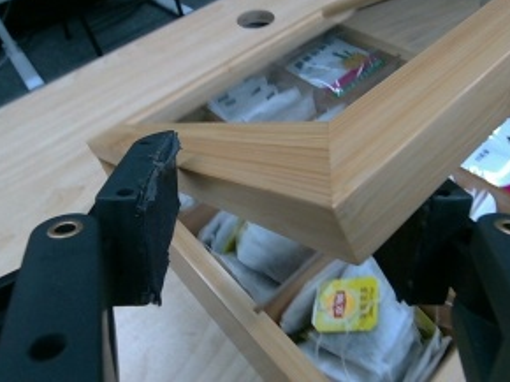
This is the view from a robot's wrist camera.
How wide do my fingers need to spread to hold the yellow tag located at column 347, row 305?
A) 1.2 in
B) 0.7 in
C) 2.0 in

A

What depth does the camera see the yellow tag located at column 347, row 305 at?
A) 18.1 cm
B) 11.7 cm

A

